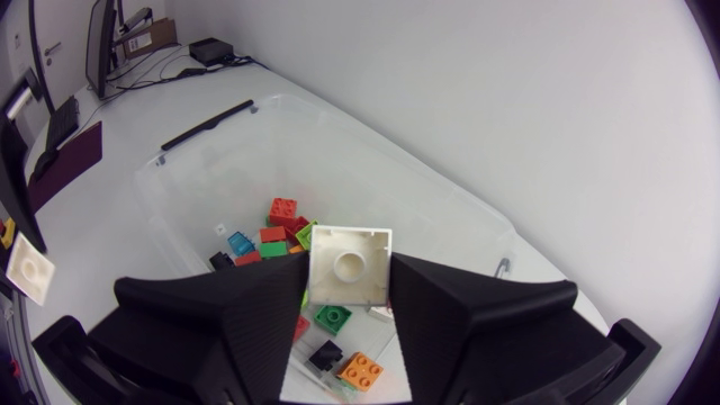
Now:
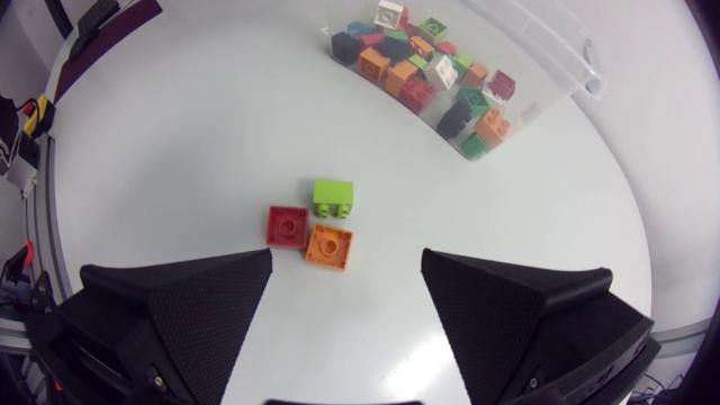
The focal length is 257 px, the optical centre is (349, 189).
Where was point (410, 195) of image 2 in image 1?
out of view
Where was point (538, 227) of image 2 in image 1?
out of view
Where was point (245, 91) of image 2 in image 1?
hidden
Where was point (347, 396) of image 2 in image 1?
out of view
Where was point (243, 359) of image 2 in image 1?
out of view
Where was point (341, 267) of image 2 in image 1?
out of view
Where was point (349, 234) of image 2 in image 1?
out of view
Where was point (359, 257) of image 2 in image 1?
out of view
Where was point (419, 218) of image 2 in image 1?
out of view
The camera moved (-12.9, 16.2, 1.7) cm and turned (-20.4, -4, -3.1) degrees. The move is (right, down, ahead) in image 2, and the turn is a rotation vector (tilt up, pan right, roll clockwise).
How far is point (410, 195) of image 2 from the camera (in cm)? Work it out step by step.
Match in image 1: out of view, so can't triangulate
Estimated depth ≈ 24.1 cm
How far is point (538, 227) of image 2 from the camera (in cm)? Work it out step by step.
Match in image 1: out of view, so can't triangulate
Estimated depth ≈ 24.3 cm
